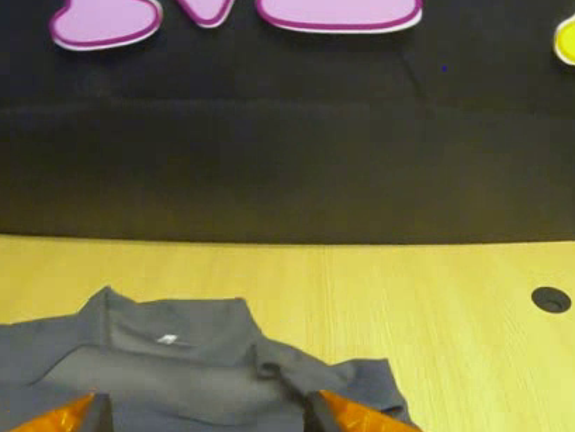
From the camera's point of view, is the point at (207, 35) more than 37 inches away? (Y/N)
N

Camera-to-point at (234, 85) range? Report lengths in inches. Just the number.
17.0

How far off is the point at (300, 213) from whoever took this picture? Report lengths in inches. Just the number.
22.3

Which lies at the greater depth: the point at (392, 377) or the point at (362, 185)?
point at (362, 185)

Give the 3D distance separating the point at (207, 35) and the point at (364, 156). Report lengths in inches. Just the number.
8.9

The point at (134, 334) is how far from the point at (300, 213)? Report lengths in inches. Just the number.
10.2

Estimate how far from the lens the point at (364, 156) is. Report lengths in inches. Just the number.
19.7

